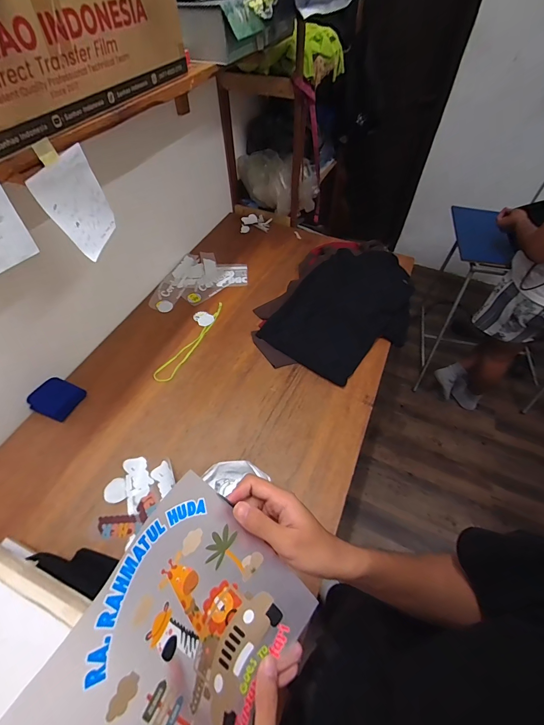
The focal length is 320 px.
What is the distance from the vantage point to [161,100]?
625 millimetres

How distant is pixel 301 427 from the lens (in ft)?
3.035

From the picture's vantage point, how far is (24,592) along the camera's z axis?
1.813ft

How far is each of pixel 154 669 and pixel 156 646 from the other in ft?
0.041

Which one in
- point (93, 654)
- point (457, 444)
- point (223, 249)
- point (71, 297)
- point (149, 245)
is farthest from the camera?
point (457, 444)

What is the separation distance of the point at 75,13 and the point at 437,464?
1.994 m

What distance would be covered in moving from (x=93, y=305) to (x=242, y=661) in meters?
1.055

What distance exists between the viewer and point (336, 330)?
1072 millimetres

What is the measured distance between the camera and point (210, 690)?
0.855 feet

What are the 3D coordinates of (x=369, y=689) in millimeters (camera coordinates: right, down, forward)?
(107, 360, 356)

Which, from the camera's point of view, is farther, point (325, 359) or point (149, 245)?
point (149, 245)

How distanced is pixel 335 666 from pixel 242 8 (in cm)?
120.3

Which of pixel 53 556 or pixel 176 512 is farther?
pixel 53 556

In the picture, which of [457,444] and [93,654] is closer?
[93,654]

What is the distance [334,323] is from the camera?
107.0cm

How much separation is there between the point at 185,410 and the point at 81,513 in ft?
1.140

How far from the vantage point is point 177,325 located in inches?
45.51

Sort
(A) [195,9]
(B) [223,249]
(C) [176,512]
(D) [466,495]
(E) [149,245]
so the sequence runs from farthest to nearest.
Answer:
(D) [466,495], (B) [223,249], (E) [149,245], (A) [195,9], (C) [176,512]

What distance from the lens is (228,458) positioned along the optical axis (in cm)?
85.9

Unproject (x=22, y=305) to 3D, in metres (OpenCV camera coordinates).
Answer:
(-0.682, -0.157, 0.882)

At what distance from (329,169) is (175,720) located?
2.277 m

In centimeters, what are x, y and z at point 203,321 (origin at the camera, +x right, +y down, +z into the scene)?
(-24.7, -15.1, 117.1)

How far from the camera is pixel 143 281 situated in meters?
1.250
